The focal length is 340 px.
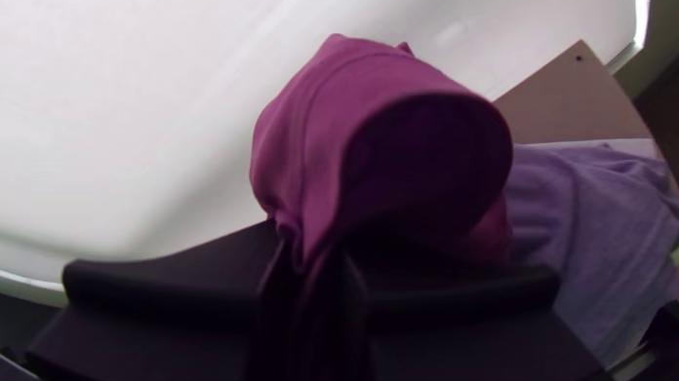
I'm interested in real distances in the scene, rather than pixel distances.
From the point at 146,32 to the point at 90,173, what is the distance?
0.299 m

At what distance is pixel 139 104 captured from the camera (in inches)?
13.73

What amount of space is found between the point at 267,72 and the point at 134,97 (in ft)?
0.556

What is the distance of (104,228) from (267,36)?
0.579m

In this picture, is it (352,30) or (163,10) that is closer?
(163,10)

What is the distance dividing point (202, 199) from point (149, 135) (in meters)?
0.188

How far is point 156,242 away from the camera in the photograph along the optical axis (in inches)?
27.51

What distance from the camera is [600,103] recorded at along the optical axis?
0.267 metres

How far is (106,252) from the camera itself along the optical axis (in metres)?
0.716

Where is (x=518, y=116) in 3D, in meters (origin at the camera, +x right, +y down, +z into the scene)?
(0.201, -0.074, 0.329)

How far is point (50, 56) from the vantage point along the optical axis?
246mm

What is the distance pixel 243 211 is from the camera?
63.5 centimetres

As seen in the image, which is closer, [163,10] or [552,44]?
[163,10]

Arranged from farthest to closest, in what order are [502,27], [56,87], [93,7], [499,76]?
[499,76], [502,27], [56,87], [93,7]

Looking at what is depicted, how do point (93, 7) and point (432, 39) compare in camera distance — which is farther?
point (432, 39)

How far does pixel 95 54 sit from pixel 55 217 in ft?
1.567

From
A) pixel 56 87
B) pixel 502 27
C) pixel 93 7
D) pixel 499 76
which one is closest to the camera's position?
pixel 93 7

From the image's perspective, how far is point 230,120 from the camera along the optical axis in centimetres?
41.5

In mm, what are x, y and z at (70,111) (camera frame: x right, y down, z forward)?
(-344, -86, 320)

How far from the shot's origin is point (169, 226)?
64.1 centimetres

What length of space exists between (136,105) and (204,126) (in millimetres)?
97

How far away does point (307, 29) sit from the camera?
32.6 centimetres

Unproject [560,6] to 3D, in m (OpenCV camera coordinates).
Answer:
(0.317, -0.235, 0.338)
